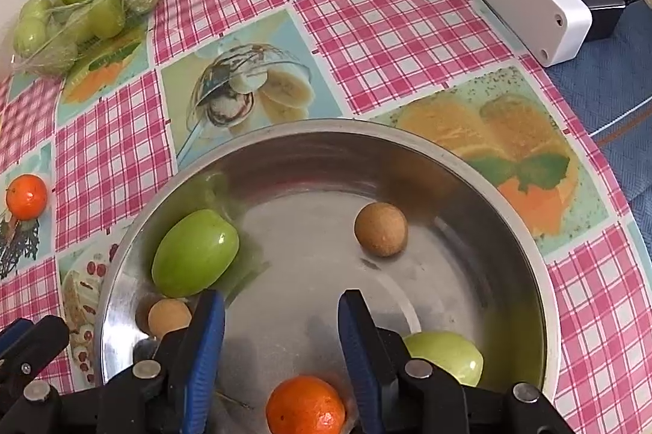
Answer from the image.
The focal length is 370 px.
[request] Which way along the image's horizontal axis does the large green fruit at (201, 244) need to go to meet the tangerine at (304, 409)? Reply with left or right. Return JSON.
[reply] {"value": "right"}
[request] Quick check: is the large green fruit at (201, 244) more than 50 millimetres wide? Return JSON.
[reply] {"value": false}
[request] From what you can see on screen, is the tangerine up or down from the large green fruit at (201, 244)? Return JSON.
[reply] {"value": "down"}
